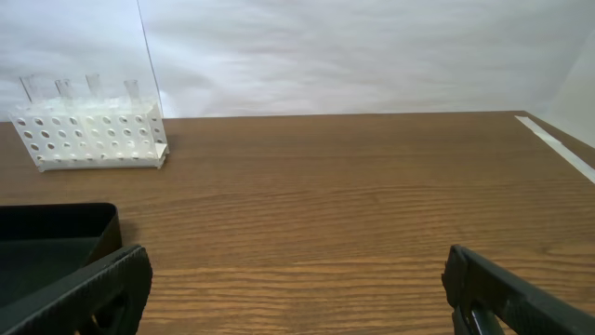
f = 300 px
The camera depth at pixel column 342, row 305 is 27 centimetres.
Comparing how far the rack near column 90, row 137 and pixel column 374, row 284 are from the camera, the nearer is pixel column 374, row 284.
Looking through the camera, pixel column 98, row 136 is about 42 centimetres away.
The Euclidean distance from pixel column 344, row 170 to the pale strip near column 558, row 144 measures 41 centimetres.
The nearer to the camera, of pixel column 10, row 177 and the pale strip near column 558, row 144, is pixel column 10, row 177.
